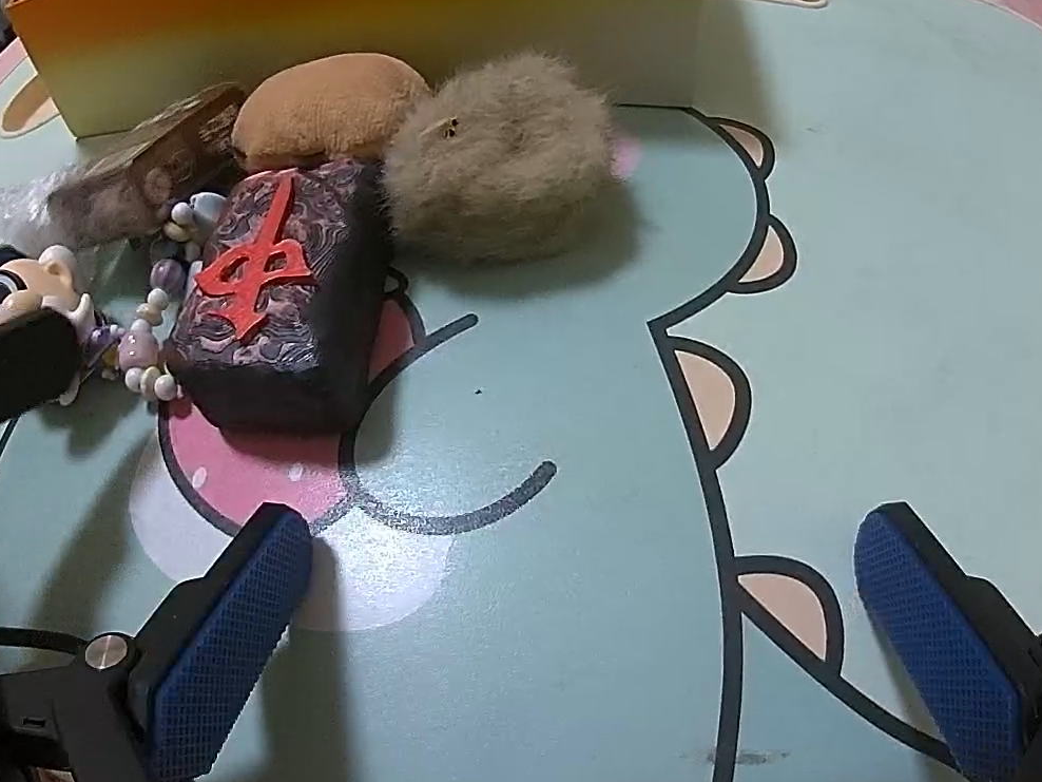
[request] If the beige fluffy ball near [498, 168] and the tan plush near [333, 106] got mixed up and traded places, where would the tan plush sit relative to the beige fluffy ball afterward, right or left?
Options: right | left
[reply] right
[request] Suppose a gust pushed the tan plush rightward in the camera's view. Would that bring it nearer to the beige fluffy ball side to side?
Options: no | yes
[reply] yes
